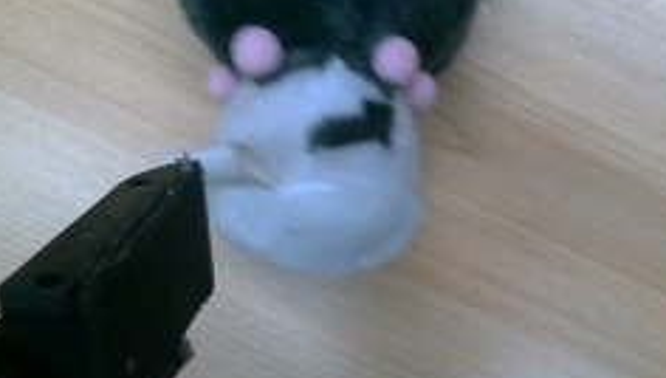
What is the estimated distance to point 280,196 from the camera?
12.8cm

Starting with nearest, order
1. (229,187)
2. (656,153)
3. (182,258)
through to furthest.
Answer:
1. (182,258)
2. (229,187)
3. (656,153)

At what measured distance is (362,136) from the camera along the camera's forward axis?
12.9cm

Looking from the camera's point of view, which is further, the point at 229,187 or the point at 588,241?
the point at 588,241

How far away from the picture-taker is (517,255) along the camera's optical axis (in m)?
0.17

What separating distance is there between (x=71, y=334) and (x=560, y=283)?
0.466 feet

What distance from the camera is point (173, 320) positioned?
88mm

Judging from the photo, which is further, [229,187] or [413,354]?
[413,354]

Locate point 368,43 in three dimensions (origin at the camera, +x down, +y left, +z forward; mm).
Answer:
(-31, -8, 132)

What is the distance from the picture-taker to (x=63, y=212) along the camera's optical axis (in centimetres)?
18.9

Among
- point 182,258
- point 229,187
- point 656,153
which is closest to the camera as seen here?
point 182,258

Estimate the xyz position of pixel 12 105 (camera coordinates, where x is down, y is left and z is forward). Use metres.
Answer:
(-0.024, 0.092, 0.187)

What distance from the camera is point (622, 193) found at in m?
0.17

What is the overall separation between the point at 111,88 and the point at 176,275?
0.365ft

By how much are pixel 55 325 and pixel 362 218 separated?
0.07 m

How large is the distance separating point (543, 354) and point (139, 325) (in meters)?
0.13

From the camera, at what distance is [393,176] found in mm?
132

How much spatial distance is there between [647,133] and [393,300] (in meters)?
0.09

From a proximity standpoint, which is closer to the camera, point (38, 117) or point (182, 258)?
point (182, 258)

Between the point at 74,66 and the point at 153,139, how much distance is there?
3.1cm

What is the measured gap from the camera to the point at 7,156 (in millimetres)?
189

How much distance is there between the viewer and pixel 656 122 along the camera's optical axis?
16.7 centimetres

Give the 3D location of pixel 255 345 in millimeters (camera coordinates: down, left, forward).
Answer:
(46, 22, 186)
